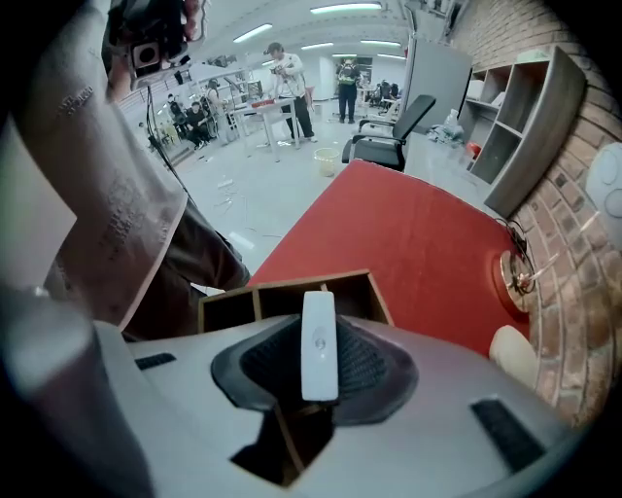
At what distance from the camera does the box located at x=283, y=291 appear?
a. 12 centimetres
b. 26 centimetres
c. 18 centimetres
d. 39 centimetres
a.
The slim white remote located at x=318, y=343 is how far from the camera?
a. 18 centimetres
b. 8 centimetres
b.
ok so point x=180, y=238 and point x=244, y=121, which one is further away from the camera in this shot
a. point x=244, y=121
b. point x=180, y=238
a.
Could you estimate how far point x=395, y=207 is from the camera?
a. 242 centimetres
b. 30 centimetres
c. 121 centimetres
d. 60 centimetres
b.
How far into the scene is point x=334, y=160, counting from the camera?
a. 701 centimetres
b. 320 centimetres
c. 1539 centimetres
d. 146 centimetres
d.
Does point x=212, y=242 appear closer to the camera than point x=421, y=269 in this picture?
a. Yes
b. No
b.
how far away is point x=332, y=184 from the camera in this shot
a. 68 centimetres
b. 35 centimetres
b.
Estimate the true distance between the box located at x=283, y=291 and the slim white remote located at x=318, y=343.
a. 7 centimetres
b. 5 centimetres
b.
